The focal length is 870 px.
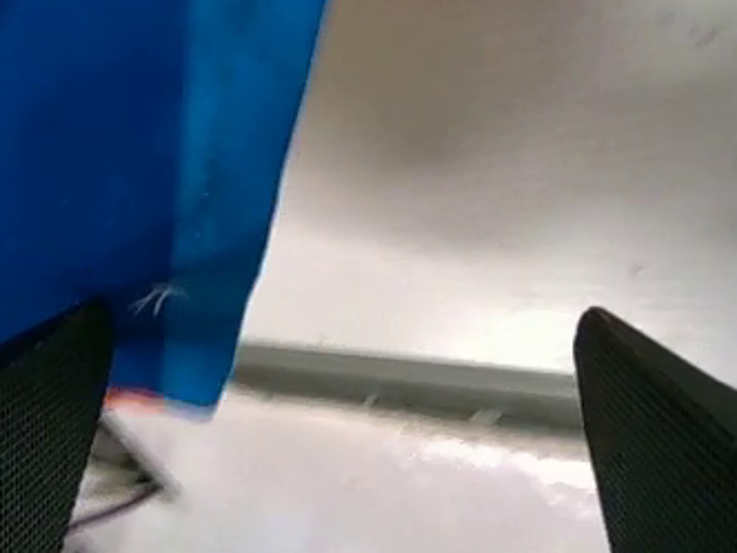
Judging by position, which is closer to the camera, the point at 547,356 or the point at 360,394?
the point at 547,356

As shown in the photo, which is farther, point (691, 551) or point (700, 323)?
point (700, 323)

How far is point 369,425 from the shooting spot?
33.3 centimetres

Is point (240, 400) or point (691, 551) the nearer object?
point (691, 551)

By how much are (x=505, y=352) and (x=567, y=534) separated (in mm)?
90

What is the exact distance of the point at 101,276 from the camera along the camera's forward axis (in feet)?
0.485

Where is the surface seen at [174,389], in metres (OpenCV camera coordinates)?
(-0.035, 0.020, 0.157)

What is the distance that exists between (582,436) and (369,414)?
0.091 meters

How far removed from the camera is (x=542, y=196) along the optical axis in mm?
199

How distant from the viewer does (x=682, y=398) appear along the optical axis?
98 mm

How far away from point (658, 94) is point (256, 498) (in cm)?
36.4

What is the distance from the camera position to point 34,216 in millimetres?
144

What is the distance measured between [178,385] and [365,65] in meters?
0.086

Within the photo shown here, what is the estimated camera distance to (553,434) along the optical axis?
0.275 metres

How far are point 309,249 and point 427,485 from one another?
0.123 m

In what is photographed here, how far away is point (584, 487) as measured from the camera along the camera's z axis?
0.921ft

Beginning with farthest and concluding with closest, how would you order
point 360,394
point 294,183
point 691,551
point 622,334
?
point 360,394 > point 294,183 > point 622,334 > point 691,551

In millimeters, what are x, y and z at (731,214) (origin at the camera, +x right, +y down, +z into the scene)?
(75, -13, 175)

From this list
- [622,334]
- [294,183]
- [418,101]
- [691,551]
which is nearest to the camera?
[691,551]

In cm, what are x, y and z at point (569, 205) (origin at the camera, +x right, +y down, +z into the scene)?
(4.6, -1.7, 19.7)

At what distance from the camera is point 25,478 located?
0.367ft

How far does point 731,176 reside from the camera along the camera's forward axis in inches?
6.59
